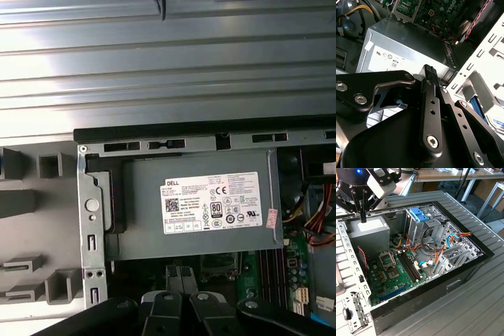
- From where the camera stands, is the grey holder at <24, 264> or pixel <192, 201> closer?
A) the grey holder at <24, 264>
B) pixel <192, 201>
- B)
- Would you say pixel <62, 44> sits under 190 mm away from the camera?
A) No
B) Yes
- A)
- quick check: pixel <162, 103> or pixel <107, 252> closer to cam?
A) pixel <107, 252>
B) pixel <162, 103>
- A)
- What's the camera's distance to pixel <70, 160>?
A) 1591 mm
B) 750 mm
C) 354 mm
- C)
